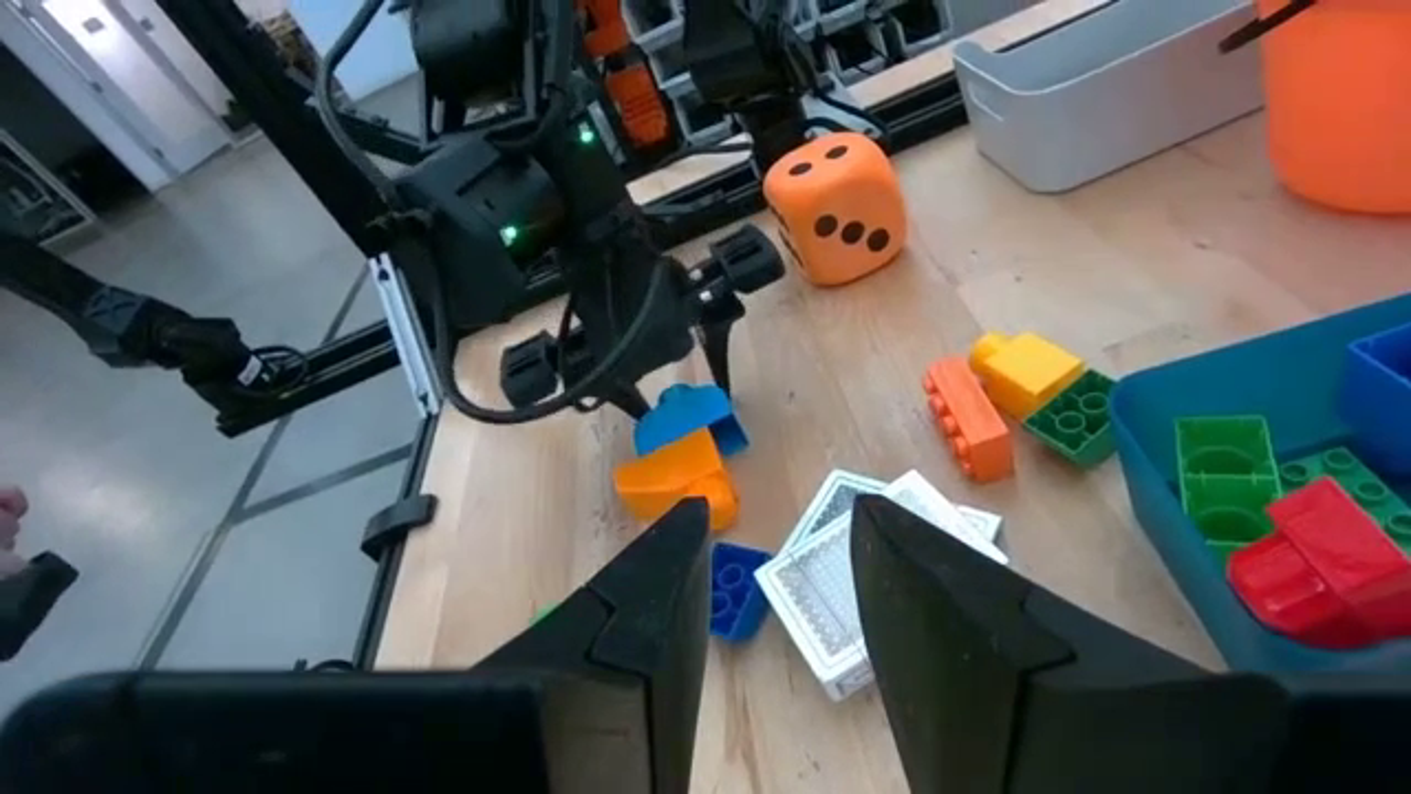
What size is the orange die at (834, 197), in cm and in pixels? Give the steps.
Real span ≈ 10.1 cm
Opposite edges: (810, 143), (868, 272)
Span in the image = sqrt((868 - 810)^2 + (272 - 143)^2) = 141 px
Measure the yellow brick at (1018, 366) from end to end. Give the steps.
Real span ≈ 3.9 cm
Opposite edges: (988, 390), (1051, 342)
Span in the image = sqrt((1051 - 988)^2 + (390 - 342)^2) = 79 px
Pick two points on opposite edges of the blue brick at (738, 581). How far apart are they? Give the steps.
Real span ≈ 4.8 cm
Opposite edges: (733, 641), (742, 548)
Span in the image = sqrt((742 - 733)^2 + (641 - 548)^2) = 93 px
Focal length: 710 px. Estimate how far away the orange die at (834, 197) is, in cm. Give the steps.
Distance = focal length * real span / span in the image = 710 * 10.1 / 141 = 50.9 cm
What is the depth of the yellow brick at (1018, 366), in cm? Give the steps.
Distance = focal length * real span / span in the image = 710 * 3.9 / 79 = 35.1 cm
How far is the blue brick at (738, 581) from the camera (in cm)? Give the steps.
Distance = focal length * real span / span in the image = 710 * 4.8 / 93 = 36.6 cm
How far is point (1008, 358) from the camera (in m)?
0.370
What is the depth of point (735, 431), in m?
0.435
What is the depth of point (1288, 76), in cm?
36.0
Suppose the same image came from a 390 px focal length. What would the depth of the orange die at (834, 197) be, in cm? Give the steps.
Distance = focal length * real span / span in the image = 390 * 10.1 / 141 = 27.9 cm
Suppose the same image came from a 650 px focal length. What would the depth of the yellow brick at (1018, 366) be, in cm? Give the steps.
Distance = focal length * real span / span in the image = 650 * 3.9 / 79 = 32.1 cm
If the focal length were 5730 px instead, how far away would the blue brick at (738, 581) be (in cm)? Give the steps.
Distance = focal length * real span / span in the image = 5730 * 4.8 / 93 = 295.7 cm
